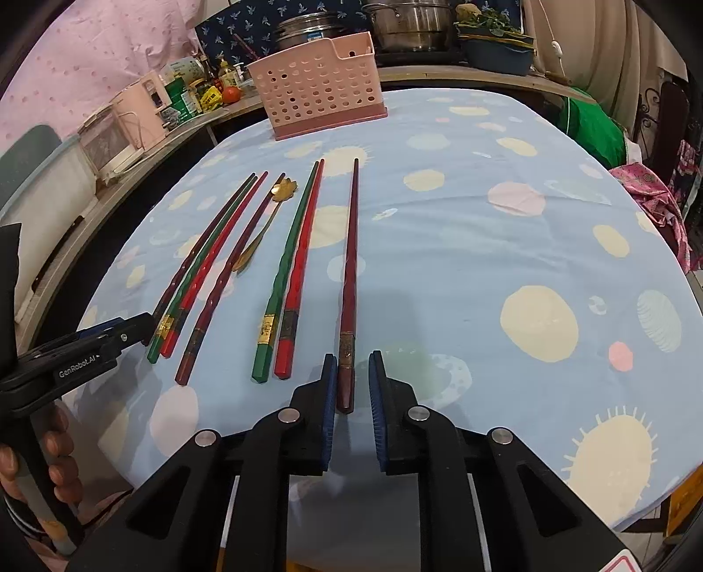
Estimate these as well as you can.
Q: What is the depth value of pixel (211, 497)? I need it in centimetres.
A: Estimated at 4.5 centimetres.
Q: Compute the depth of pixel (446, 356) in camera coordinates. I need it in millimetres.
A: That's 122 millimetres.
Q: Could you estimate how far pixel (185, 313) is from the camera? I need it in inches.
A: Approximately 7.1 inches.
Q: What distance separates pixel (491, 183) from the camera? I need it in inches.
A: 7.5 inches from the camera.
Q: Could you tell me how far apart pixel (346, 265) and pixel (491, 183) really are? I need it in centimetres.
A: Somewhere around 14.2 centimetres.
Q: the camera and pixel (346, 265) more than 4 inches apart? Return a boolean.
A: True
